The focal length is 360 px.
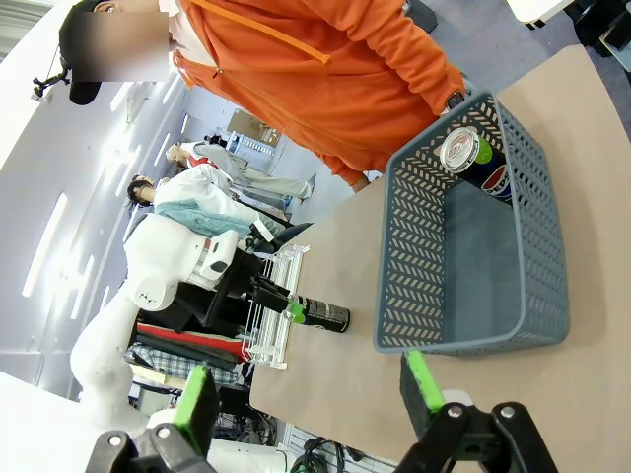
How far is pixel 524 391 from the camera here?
34.3 cm

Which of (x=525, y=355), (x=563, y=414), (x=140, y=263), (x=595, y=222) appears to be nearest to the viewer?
(x=563, y=414)

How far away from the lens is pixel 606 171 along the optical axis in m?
0.32

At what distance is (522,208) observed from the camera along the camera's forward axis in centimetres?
31.8

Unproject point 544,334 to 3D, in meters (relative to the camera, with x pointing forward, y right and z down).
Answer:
(0.292, 0.224, 0.089)

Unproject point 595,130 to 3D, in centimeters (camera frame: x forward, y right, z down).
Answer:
(34.1, 35.7, -14.5)

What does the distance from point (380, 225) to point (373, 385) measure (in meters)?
0.34

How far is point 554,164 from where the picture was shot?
0.40 m

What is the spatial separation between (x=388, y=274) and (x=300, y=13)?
17.05 inches

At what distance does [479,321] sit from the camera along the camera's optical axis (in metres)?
0.44

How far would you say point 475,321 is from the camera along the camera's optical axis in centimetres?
44.9

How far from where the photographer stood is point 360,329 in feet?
2.29

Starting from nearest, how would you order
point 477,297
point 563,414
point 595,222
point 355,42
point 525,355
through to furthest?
point 563,414
point 595,222
point 525,355
point 477,297
point 355,42

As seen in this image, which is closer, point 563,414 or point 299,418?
point 563,414

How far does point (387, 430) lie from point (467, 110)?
502 mm

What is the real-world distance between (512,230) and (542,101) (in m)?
0.21

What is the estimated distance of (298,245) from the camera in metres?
1.16

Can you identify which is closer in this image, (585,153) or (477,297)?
(585,153)

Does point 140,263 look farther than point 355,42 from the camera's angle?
Yes

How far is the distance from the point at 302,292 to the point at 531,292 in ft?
2.54

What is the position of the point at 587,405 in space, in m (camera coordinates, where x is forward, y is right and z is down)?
(0.264, 0.280, 0.167)

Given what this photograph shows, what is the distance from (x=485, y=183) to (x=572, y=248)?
14.3cm

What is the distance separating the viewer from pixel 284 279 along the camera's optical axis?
3.838ft
